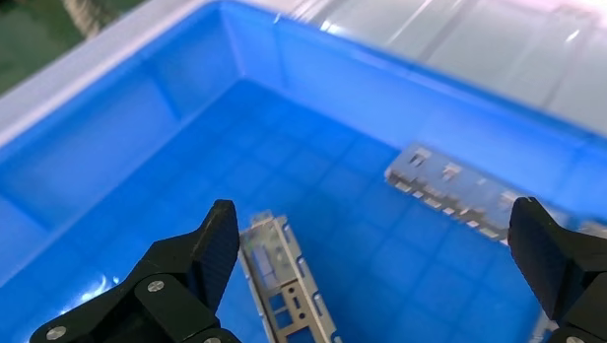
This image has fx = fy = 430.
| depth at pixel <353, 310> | 0.25 m. |
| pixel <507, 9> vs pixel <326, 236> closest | Pixel <326, 236>. |
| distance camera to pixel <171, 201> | 0.31 m. |
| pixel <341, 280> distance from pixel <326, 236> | 0.03 m. |
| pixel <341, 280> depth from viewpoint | 0.26 m. |
